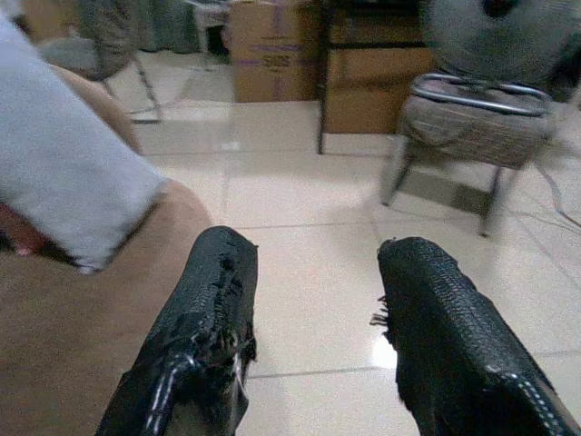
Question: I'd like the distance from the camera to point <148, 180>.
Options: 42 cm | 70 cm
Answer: 70 cm

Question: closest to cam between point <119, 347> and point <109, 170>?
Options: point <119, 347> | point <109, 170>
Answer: point <119, 347>

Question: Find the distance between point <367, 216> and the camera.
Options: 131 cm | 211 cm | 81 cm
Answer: 131 cm

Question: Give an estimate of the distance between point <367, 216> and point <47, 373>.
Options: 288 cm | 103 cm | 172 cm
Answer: 103 cm

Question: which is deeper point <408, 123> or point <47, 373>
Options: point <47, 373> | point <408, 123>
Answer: point <408, 123>

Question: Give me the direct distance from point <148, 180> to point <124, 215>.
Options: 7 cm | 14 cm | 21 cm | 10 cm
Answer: 10 cm

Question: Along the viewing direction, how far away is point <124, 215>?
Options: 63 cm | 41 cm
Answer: 63 cm

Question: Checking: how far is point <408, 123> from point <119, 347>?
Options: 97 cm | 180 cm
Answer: 97 cm

